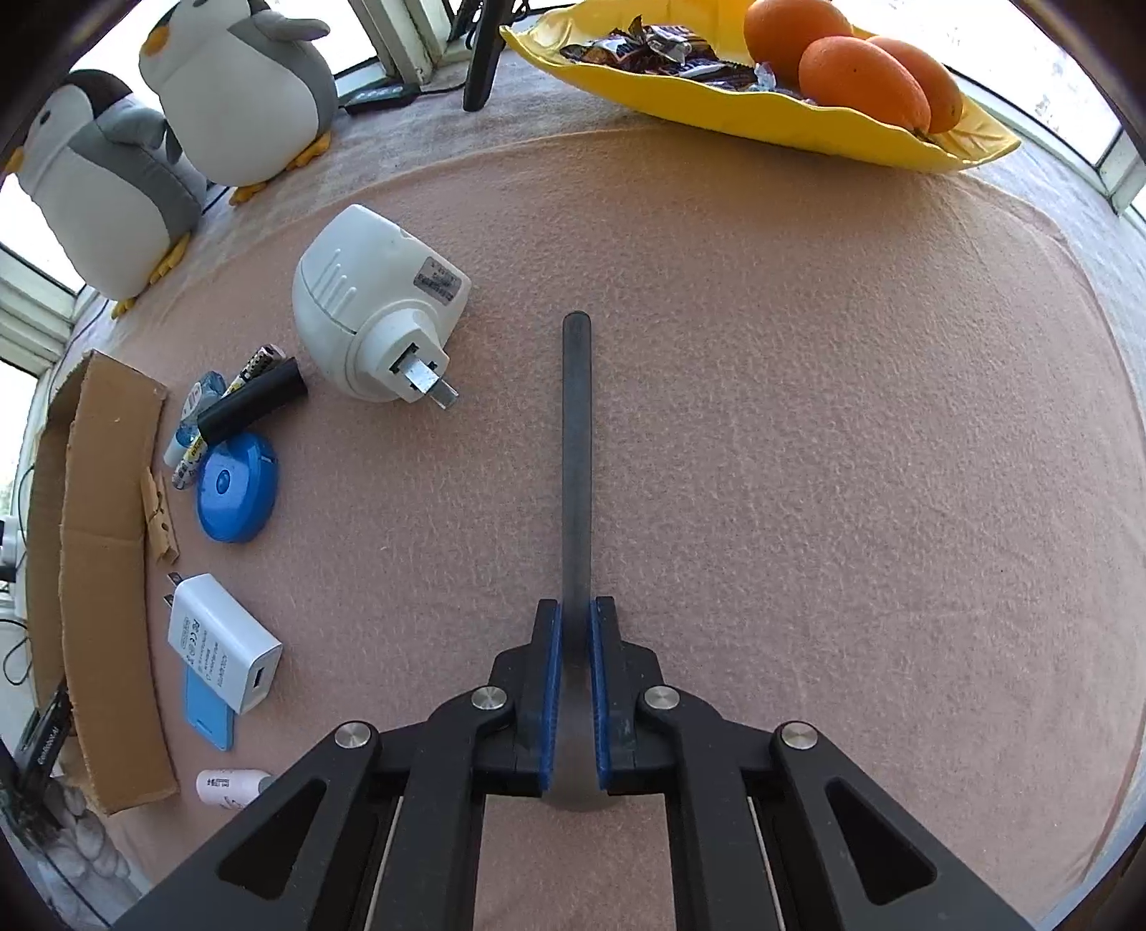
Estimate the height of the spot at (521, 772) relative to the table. approximately 60 mm
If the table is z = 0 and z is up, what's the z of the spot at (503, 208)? approximately 0 mm
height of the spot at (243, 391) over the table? approximately 21 mm
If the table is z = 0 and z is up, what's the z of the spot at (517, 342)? approximately 0 mm
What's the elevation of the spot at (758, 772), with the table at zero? approximately 56 mm
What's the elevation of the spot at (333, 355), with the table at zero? approximately 42 mm
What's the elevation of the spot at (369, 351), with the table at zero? approximately 39 mm
